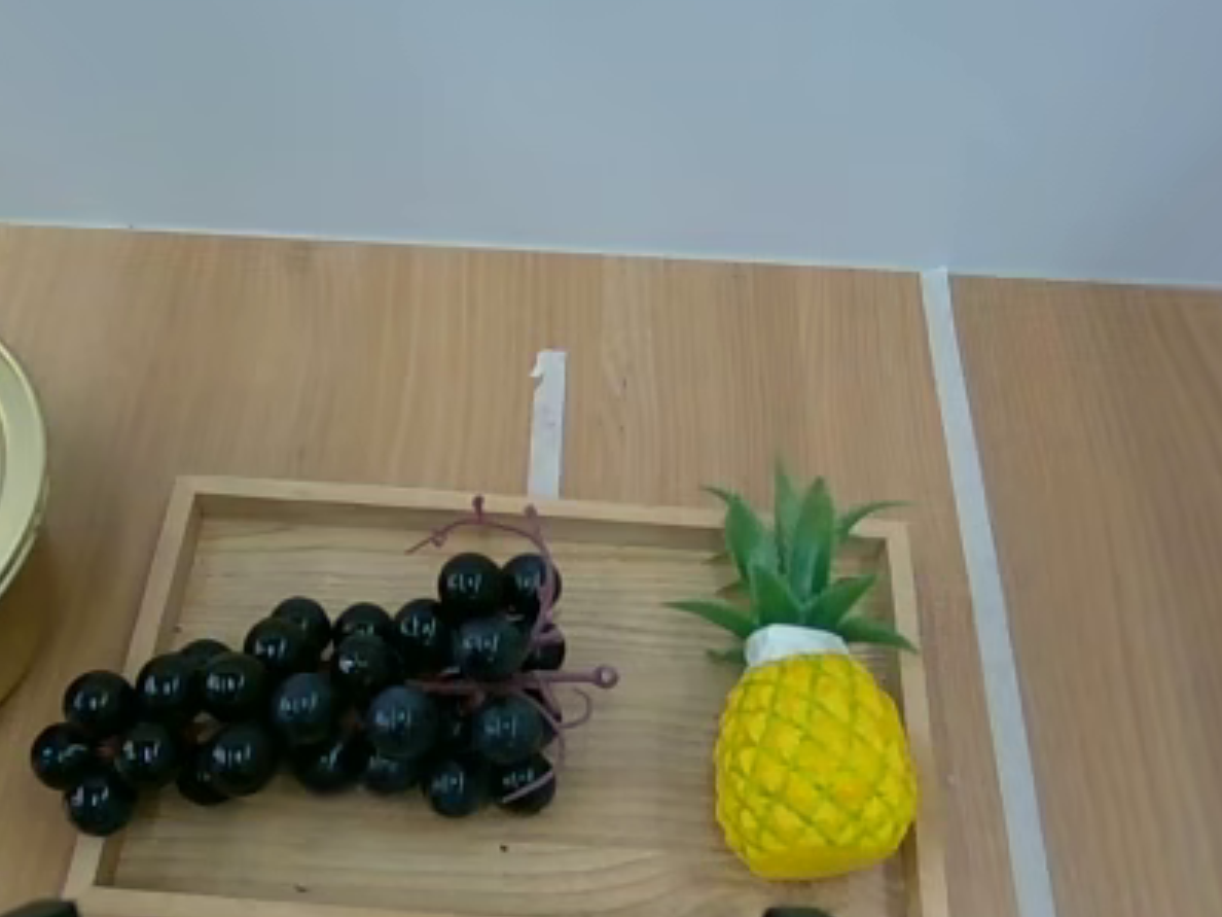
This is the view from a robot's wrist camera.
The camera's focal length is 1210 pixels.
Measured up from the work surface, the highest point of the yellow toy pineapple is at 7cm.
